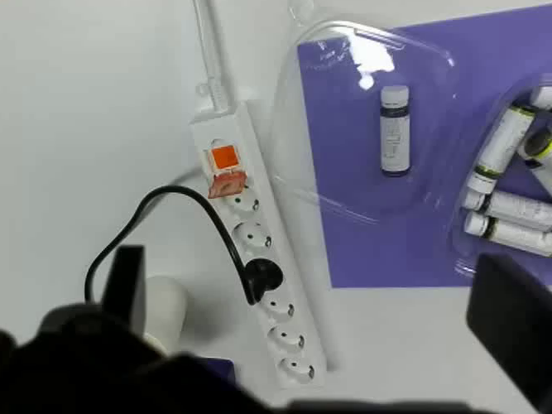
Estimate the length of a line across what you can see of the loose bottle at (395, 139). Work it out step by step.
Actual size: about 8.3 cm
Edge pixels: (394, 85), (396, 175)
Apparent size = sqrt((396 - 394)^2 + (175 - 85)^2) = 90 px
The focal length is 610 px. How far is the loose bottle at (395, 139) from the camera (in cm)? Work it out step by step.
Distance = focal length * actual size / apparent size = 610 * 8.3 / 90 = 56.3 cm
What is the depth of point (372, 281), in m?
0.63
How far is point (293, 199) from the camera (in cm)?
61.1
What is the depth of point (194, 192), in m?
0.61
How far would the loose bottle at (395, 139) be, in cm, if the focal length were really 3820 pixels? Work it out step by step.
Distance = focal length * actual size / apparent size = 3820 * 8.3 / 90 = 352.3 cm
